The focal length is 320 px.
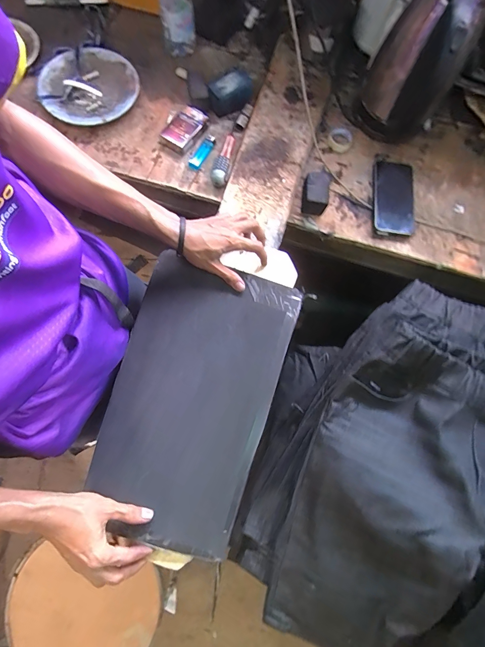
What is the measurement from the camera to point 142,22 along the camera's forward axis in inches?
28.73

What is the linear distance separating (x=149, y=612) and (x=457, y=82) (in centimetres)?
134.3

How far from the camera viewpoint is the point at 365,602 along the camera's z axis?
47.7 centimetres

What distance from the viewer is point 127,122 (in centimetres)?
66.3

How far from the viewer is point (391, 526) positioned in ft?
1.49

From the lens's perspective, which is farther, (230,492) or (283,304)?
(283,304)

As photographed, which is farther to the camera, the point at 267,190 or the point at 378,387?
the point at 267,190

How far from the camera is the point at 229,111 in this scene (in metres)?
0.68

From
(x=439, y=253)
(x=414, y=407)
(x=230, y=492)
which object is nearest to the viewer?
(x=230, y=492)

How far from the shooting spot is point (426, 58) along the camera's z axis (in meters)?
0.55

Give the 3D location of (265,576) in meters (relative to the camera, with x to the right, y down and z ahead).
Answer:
(0.039, 0.447, 0.544)

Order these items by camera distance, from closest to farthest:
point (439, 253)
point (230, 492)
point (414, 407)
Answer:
1. point (230, 492)
2. point (414, 407)
3. point (439, 253)

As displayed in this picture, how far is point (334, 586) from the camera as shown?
0.49 m

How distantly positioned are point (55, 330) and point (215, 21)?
795 millimetres

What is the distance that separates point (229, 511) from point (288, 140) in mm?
666

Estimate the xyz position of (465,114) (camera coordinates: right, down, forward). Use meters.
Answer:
(0.443, -0.413, 0.677)

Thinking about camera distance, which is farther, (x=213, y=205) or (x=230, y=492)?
(x=213, y=205)

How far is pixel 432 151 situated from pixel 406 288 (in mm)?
316

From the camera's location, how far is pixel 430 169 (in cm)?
66.1

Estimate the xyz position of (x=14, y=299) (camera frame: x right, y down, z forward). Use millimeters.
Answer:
(-200, -20, 271)

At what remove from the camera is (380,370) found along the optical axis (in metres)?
0.52

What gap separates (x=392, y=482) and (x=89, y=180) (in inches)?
23.31

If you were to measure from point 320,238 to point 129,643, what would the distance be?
102.0 cm
